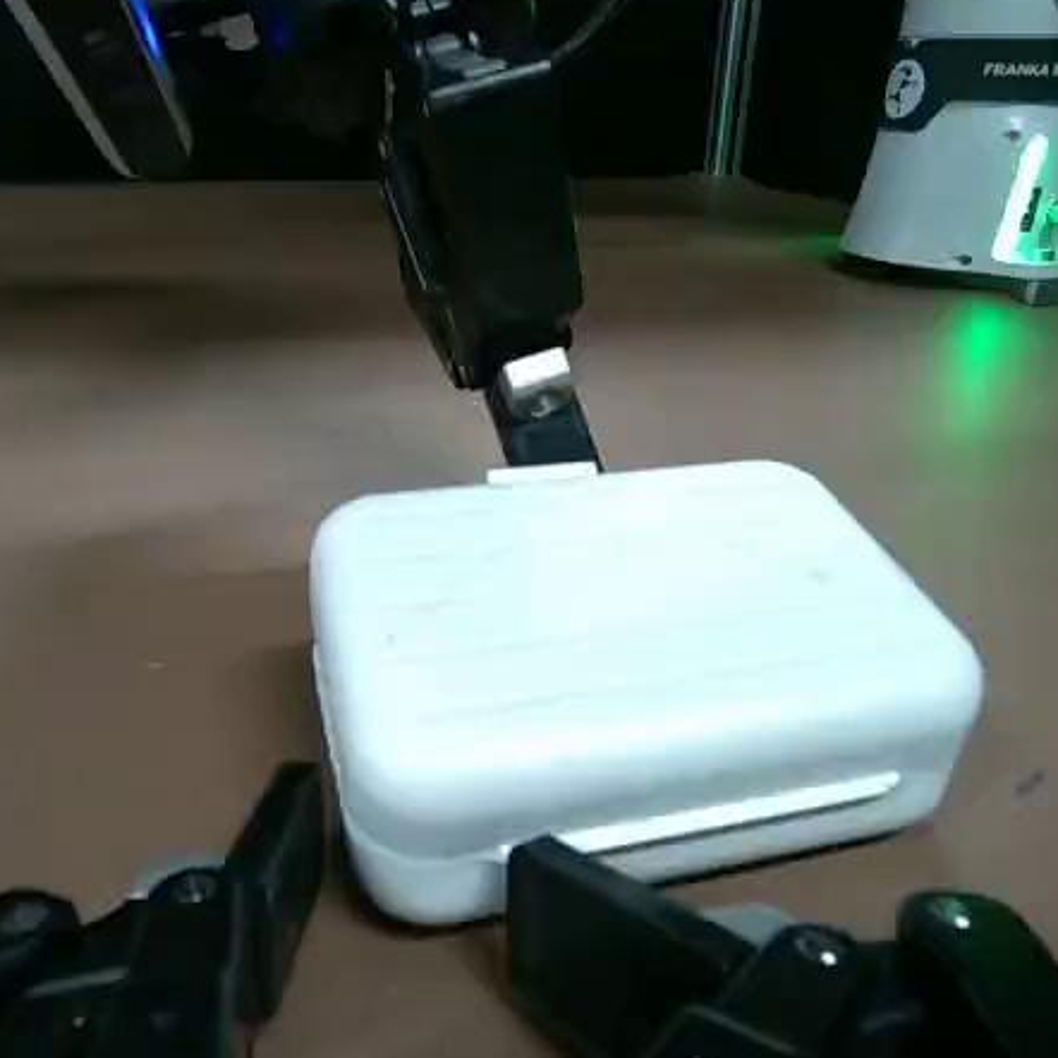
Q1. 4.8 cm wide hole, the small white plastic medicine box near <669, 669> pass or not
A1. No

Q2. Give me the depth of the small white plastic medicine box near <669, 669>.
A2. Roughly 14.4 cm

